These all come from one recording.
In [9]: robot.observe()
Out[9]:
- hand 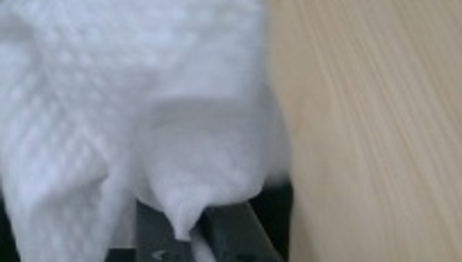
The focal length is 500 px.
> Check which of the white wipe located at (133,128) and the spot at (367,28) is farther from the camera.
the spot at (367,28)
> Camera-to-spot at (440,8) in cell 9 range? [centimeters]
32.1cm
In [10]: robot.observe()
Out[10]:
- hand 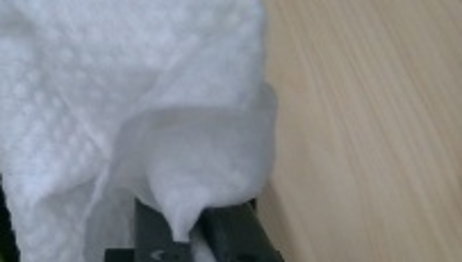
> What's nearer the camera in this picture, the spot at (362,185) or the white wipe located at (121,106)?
the white wipe located at (121,106)
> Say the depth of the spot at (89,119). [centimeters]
8.9cm
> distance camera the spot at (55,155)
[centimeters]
8.7cm
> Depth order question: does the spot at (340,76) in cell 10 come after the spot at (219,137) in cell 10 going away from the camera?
yes
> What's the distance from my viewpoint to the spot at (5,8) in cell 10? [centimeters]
8.4cm
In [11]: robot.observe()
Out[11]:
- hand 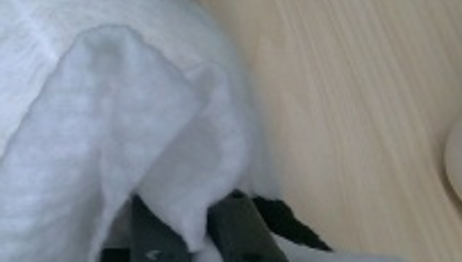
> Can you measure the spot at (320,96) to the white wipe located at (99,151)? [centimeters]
20.1cm
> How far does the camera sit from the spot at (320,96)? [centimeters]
27.5cm
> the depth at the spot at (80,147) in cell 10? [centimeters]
8.9cm
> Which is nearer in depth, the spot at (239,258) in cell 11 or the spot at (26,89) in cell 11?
the spot at (239,258) in cell 11
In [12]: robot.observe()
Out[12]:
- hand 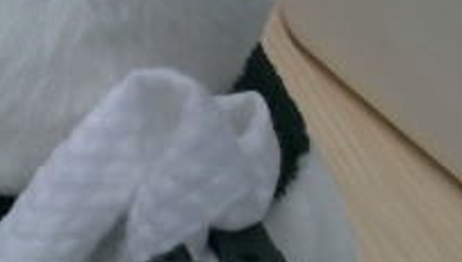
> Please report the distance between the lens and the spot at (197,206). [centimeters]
8.8cm
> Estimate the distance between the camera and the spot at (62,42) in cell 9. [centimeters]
8.3cm
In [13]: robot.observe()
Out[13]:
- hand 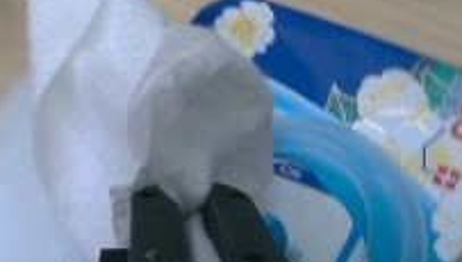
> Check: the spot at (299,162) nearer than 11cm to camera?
no
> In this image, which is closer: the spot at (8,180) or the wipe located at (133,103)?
the wipe located at (133,103)
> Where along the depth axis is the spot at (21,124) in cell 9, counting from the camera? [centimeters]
8.6cm
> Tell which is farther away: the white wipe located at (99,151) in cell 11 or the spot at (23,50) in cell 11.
the spot at (23,50) in cell 11
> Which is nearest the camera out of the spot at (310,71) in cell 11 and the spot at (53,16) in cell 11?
the spot at (53,16) in cell 11
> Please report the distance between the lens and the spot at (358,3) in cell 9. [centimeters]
31.9cm
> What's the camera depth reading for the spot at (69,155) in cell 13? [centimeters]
10.4cm
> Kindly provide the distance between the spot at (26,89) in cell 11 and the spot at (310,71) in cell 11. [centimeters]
19.3cm
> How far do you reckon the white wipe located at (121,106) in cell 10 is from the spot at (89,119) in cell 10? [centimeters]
0.7cm
